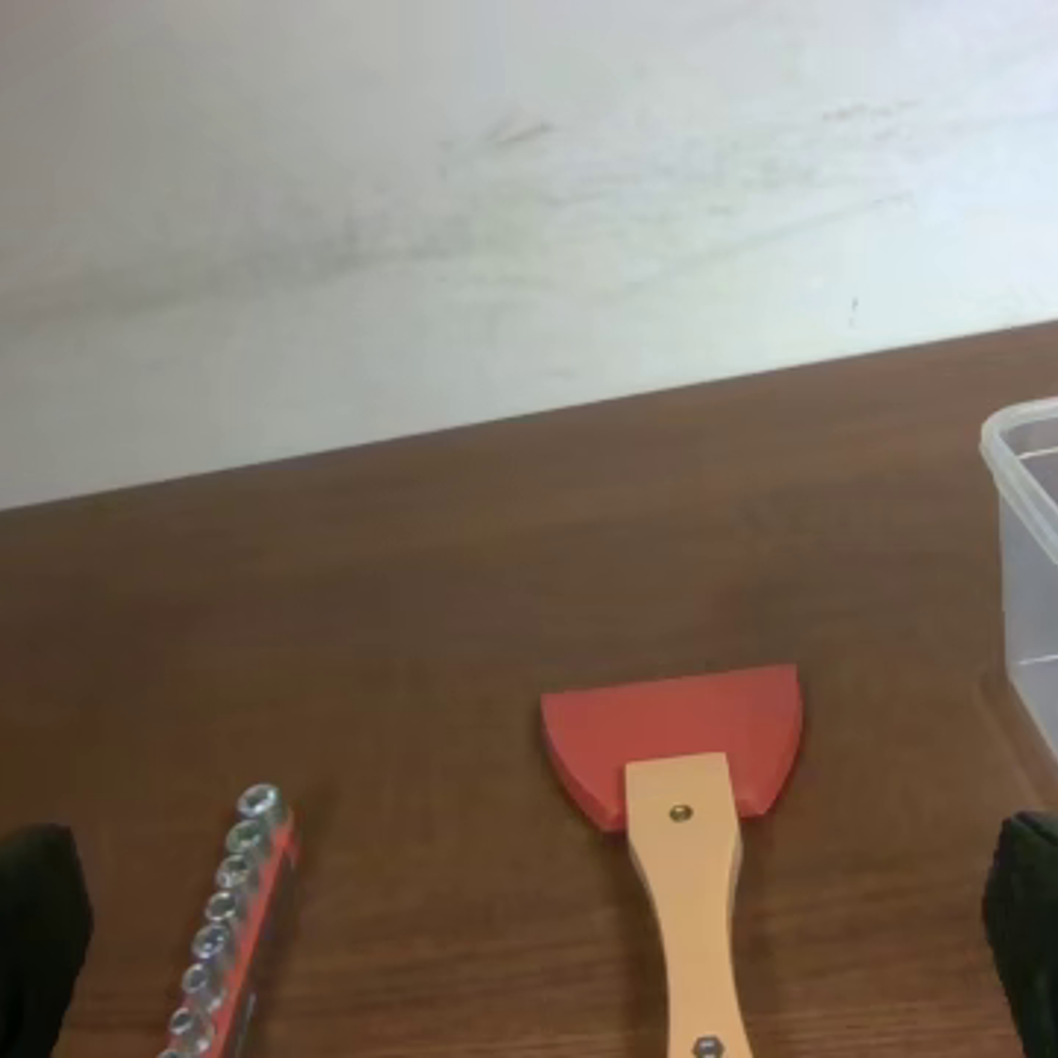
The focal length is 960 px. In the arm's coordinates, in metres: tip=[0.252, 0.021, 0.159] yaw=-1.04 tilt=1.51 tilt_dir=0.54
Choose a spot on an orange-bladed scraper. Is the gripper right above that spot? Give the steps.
Orange-bladed scraper: at (674, 747)
Where the gripper would land: below the image
Offset right in the image ≈ 0.016 m
Offset up in the image ≈ 0.185 m
Image right, in the arm's axes = (cos(yaw), sin(yaw)) = (cos(-1.04), sin(-1.04)) = (0.506, -0.862)
Image up, in the arm's axes = (-sin(yaw), cos(yaw)) = (0.862, 0.506)
Move = offset right * image right + offset up * image up = 0.016 * (0.506, -0.862) + 0.185 * (0.862, 0.506) = (0.168, 0.080) m
Target = tip + move = (0.252, 0.021) + (0.168, 0.080) = (0.420, 0.101) m
Length of the move = sqrt(0.168^2 + 0.080^2) = 0.186 m
Lined up (within 0.02 m)? 0.186 >= 0.02, so no
